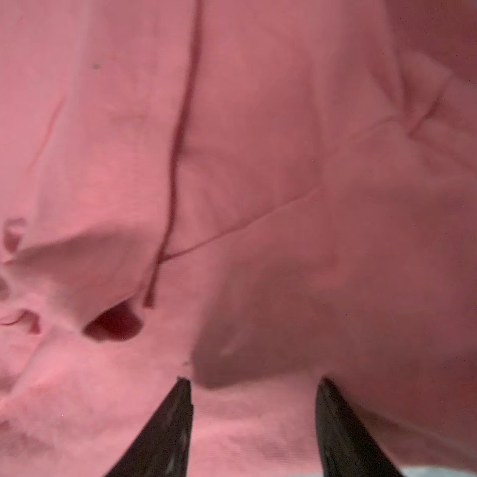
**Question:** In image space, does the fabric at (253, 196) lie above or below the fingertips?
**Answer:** above

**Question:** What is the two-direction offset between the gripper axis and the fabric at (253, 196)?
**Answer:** right 0.1 cm; up 5.8 cm

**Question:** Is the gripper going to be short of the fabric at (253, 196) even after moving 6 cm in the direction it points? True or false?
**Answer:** false

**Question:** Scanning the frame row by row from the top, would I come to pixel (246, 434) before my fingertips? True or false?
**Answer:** false

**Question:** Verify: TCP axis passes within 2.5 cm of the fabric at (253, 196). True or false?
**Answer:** false

